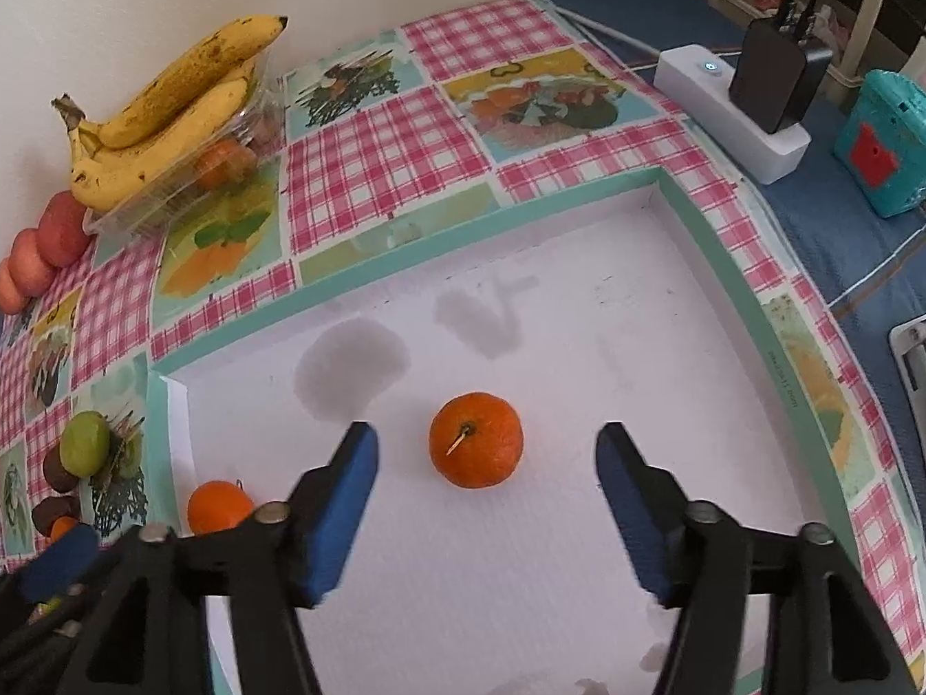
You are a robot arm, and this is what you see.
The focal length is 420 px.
For the black adapter located at (778, 76) to reach the fruit group located at (476, 437), which vertical direction in the image does it need to move?
Answer:
down
The camera is staying still. Which way should the black adapter located at (778, 76) move so it's centred from side to side in the photo?
Answer:
left
In the wrist camera image, does the fruit group located at (476, 437) need to be moved right or left to be at the black adapter located at (778, 76)?
Answer:
right
Quick check: is the fruit group located at (476, 437) too wide for fingers that open to 10 mm? Write 1 for yes and 0 for no.
Answer:
1
